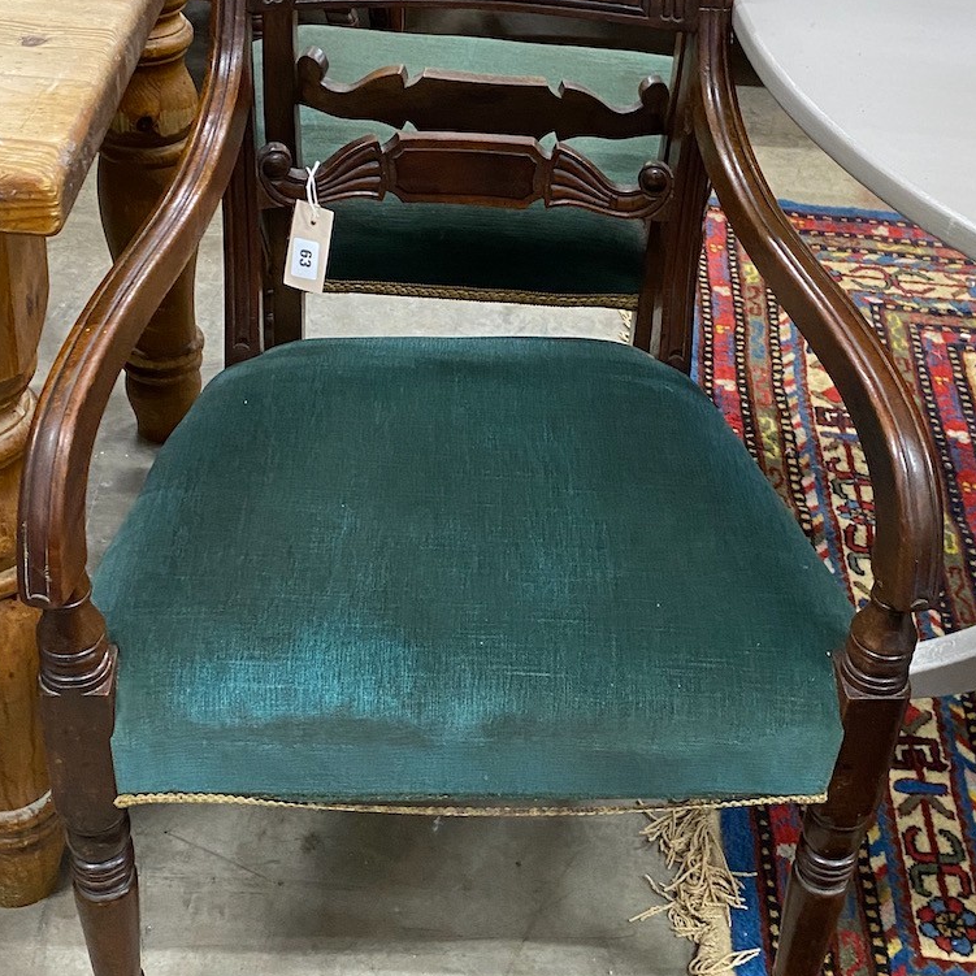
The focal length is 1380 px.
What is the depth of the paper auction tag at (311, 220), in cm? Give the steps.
Endpoints: (317, 162), (298, 290)
True size ≈ 11.4 cm
Size in the image = √((317 - 298)² + (290 - 162)²) = 129 px
Depth = focal length · true size / size in the image = 1380 · 11.4 / 129 = 122.0 cm
